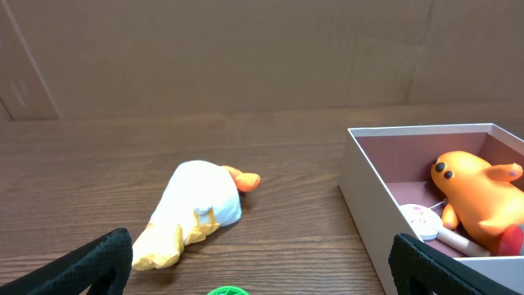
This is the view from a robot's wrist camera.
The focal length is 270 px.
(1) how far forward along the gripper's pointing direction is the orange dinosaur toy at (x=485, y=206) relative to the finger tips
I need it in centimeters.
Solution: About 15.0 cm
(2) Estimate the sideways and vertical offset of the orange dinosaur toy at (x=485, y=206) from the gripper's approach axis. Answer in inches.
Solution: Right by 9.1 in and down by 4.0 in
